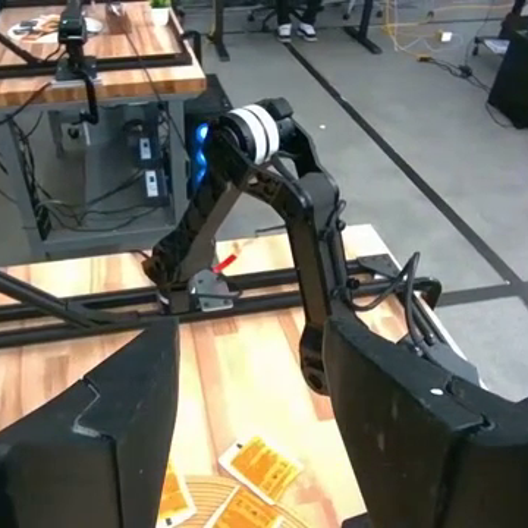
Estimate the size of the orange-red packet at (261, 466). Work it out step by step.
Real span ≈ 8.1 cm
Endpoints: (233, 445), (288, 486)
Span in the image = √((288 - 233)² + (486 - 445)²) = 69 px
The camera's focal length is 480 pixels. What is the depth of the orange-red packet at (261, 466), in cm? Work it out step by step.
Depth = focal length × real span / span in the image = 480 × 8.1 / 69 = 56.3 cm
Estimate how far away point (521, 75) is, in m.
3.147
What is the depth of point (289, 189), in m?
0.423
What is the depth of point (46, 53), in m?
1.630
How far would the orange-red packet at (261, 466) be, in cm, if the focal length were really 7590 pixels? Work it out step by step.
Depth = focal length × real span / span in the image = 7590 × 8.1 / 69 = 891.0 cm
